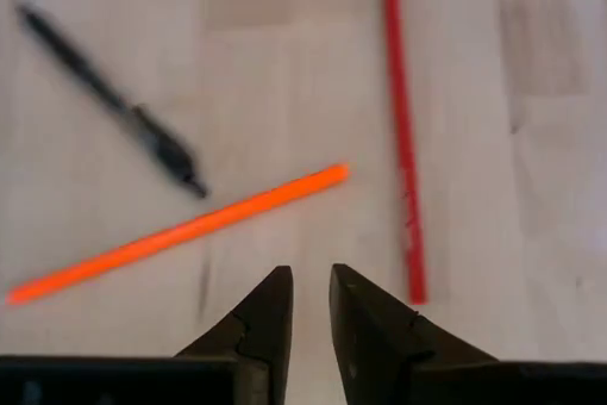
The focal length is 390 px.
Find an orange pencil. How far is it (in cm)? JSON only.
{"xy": [312, 184], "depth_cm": 16.6}
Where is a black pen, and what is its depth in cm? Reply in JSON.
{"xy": [161, 142], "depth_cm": 17.6}
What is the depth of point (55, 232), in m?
0.18
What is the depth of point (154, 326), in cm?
16.9
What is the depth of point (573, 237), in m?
0.16
